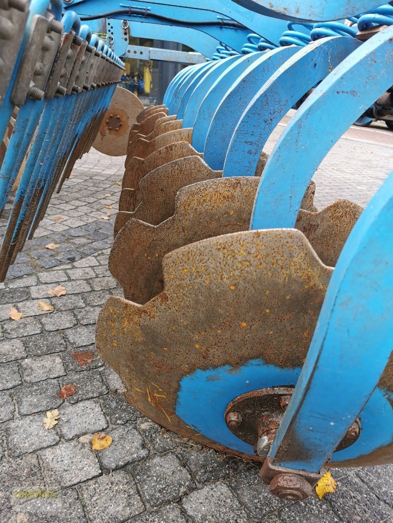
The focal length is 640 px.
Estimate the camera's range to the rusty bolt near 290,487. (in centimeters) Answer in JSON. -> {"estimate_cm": 89.7}
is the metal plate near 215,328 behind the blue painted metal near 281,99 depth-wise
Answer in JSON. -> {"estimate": false}
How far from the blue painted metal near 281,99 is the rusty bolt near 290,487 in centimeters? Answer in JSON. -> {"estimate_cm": 71.9}
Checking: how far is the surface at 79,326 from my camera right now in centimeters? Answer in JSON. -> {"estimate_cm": 171.7}
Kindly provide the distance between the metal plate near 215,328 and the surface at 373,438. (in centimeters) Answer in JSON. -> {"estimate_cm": 29.2}
